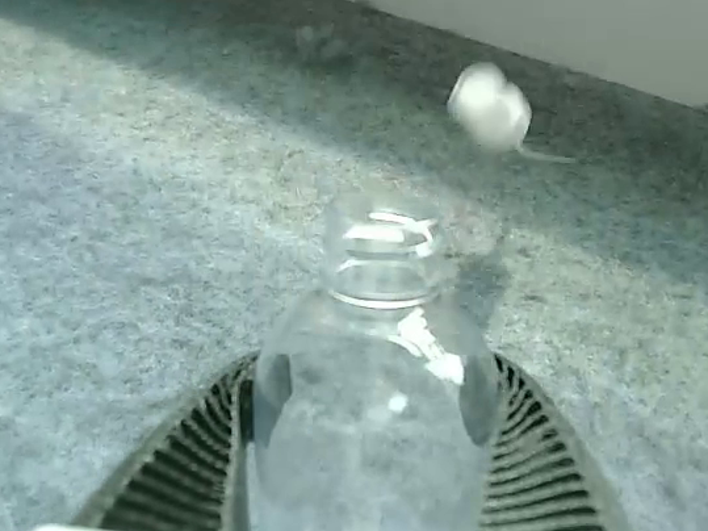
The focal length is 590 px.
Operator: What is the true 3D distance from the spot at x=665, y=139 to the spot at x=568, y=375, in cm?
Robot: 18.9 centimeters
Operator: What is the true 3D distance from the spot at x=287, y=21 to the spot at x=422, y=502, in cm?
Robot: 37.7 centimeters
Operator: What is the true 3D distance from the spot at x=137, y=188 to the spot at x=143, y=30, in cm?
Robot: 16.0 centimeters
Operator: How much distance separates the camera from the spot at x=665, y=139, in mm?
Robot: 344 millimeters
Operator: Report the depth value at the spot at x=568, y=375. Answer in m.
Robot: 0.232 meters
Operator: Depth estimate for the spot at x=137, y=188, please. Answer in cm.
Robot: 28.9 centimeters
